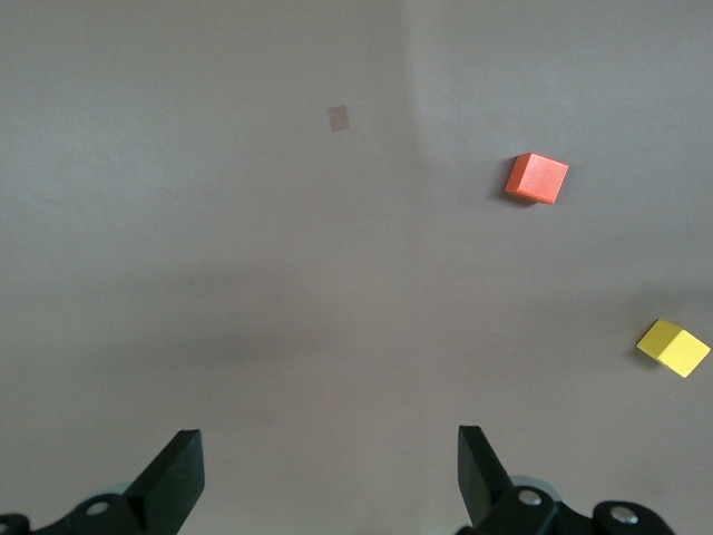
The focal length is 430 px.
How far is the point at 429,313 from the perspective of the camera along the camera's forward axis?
0.595 metres

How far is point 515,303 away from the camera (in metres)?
0.591

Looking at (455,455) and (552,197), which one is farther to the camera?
(455,455)

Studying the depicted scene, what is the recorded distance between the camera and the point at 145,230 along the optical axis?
57.6cm

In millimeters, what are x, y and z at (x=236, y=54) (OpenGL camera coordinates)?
(-153, 270, -531)

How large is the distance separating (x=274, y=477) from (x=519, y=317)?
1.416 ft

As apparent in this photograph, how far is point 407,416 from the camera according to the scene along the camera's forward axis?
62.6 cm

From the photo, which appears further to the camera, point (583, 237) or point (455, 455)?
point (455, 455)

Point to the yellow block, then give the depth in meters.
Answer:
(673, 348), 0.559 meters

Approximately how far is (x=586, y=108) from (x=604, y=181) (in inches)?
3.74

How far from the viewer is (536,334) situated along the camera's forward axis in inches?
23.61

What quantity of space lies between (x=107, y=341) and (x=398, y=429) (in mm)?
435

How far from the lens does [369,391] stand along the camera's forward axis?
619 millimetres

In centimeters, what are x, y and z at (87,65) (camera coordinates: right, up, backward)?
(-34.1, 25.9, -53.5)

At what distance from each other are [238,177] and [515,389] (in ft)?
1.580

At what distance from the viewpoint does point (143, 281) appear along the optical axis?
0.589 m

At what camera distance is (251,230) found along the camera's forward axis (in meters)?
0.574

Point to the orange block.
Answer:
[536, 180]
